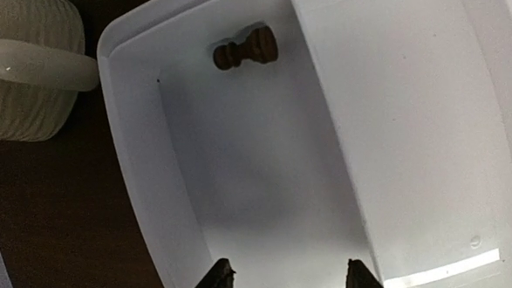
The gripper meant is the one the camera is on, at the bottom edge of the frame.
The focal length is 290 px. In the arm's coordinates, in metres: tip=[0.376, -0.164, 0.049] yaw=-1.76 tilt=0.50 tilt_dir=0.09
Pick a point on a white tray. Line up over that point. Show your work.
White tray: pixel (394, 144)
Spot straight below the gripper: (301, 240)
Offset right in the image ≈ 0.041 m
Offset up in the image ≈ 0.045 m
Image right, in the arm's axes = (cos(yaw), sin(yaw)) = (cos(-1.76), sin(-1.76)) = (-0.188, -0.982)
Image up, in the arm's axes = (-sin(yaw), cos(yaw)) = (0.982, -0.188)
Move = offset right × image right + offset up × image up = 0.041 × (-0.188, -0.982) + 0.045 × (0.982, -0.188) = (0.036, -0.049) m
Goal = tip + move = (0.376, -0.164) + (0.036, -0.049) = (0.412, -0.213) m
Length of the move = √(0.036² + (-0.049)²) = 0.061 m
Lined up before moving (within 0.02 m)? 0.061 ≥ 0.02, so no
